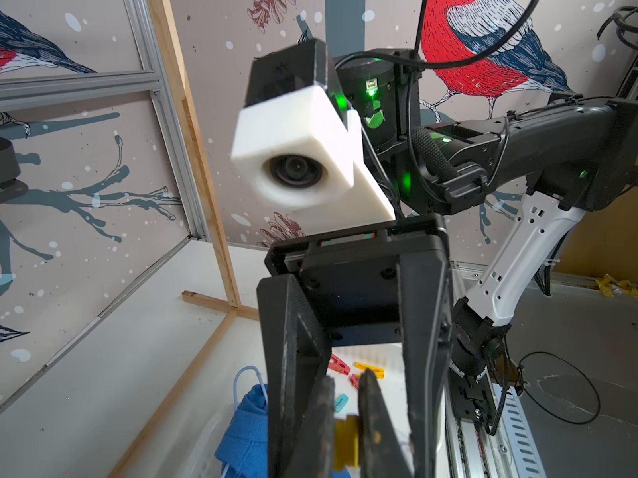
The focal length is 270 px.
(1) Between the surface at column 187, row 414 and the surface at column 432, row 132, which is at greater depth?
Solution: the surface at column 187, row 414
(2) which one closer to camera, the surface at column 405, row 266 or the surface at column 569, row 437?
Solution: the surface at column 405, row 266
(3) depth of the surface at column 477, row 438
[cm]
Solution: 41.7 centimetres
(4) Guess how far the surface at column 347, row 167 is from the lens. [cm]
Solution: 9.9 centimetres
(5) Checking: how far is the surface at column 477, row 438 from the surface at column 347, row 167? [cm]
Solution: 51.8 centimetres
